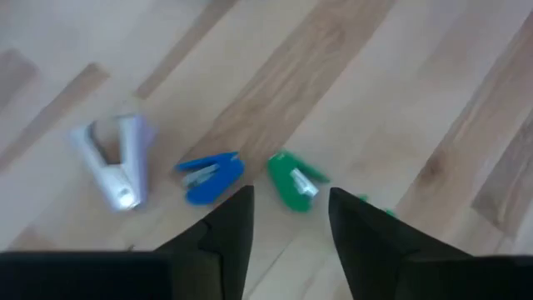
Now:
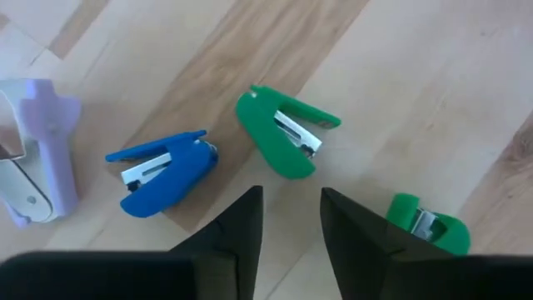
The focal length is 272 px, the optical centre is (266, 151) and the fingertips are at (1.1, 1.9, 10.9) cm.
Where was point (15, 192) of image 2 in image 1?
[115, 186]
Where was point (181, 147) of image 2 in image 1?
[224, 161]
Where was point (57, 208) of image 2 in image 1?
[139, 198]
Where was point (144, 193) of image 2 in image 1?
[199, 189]
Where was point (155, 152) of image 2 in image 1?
[207, 163]
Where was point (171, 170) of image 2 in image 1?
[217, 175]
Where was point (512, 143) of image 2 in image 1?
[426, 166]
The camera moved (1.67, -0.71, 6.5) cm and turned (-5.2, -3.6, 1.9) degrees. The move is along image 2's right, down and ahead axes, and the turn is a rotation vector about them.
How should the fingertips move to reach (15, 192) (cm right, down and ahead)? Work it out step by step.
Same point in image 1: (115, 186)
Lens distortion: small
Corrected for the turn = (115, 186) rotated by (5.2, 3.6, -1.9) degrees = (139, 165)
Parallax in x = 139 - 15 = 124 px
Pixels from centre = 139 - 266 = -127 px
Depth = (focal length * move right - pixels from centre * move ahead) / parallax = (272 * 1.67 - (-127) * 6.5) / 124 = (454.24 - (-825.5)) / 124 = 1279.74 / 124 = 10.3 cm
Right of the camera = (x - centre x) * depth / focal length = (15 - 266) * 10.3 / 272 = -9.5 cm
Down from the camera = (y - centre y) * depth / focal length = (192 - 151) * 10.3 / 272 = 1.6 cm
From the fingertips = (right, down, depth) - fingertips = (-9.5, 1.6, 10.3) - (1.1, 1.9, 10.9) = (-10.6, -0.3, -0.6) cm
Would closing now pinch that exact spot? no
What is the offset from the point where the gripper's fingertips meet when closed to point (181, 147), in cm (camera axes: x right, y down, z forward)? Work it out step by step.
Same point in image 1: (224, 161)
Lens distortion: small
Corrected for the turn = (224, 161) rotated by (5.2, 3.6, -1.9) degrees = (241, 137)
Parallax in x = 241 - 181 = 60 px
Pixels from centre = 241 - 266 = -25 px
Depth = (focal length * move right - pixels from centre * move ahead) / parallax = (272 * 1.67 - (-25) * 6.5) / 60 = (454.24 - (-162.5)) / 60 = 616.74 / 60 = 10.3 cm
Right of the camera = (x - centre x) * depth / focal length = (181 - 266) * 10.3 / 272 = -3.2 cm
Down from the camera = (y - centre y) * depth / focal length = (147 - 151) * 10.3 / 272 = -0.2 cm
From the fingertips = (right, down, depth) - fingertips = (-3.2, -0.2, 10.3) - (1.1, 1.9, 10.9) = (-4.3, -2.1, -0.6) cm
Would closing now pinch that exact spot? no
